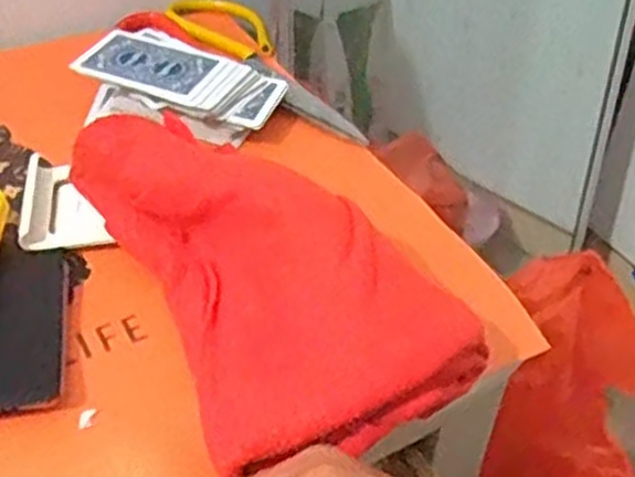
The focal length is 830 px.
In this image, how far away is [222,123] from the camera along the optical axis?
1.657ft

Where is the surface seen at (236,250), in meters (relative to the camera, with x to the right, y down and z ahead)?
(-0.038, 0.005, 0.390)

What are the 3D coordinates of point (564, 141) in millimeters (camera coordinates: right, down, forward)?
(335, -131, 1115)

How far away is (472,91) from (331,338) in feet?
3.182

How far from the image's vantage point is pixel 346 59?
133.2 centimetres

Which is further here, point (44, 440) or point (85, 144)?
point (85, 144)

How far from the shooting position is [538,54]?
1.097m

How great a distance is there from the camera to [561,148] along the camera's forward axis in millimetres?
1126

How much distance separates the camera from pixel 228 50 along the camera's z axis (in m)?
0.610

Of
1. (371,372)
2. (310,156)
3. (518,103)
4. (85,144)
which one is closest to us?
(371,372)

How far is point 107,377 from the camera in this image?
1.236 ft

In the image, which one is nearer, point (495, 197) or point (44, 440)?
point (44, 440)

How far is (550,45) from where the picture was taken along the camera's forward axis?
106.5cm

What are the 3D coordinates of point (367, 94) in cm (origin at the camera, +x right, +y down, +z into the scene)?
(8.5, -24.6, 140.5)

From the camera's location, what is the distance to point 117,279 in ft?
1.397

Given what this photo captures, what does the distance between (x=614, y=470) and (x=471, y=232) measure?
62.7 cm

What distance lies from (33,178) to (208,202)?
0.137 m

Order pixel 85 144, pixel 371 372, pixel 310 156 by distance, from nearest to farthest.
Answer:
pixel 371 372 → pixel 85 144 → pixel 310 156

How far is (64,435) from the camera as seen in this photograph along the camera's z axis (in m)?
0.352

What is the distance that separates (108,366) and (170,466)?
66 mm

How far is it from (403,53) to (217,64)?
0.877m

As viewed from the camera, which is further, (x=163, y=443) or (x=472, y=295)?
(x=472, y=295)

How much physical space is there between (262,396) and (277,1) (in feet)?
1.171
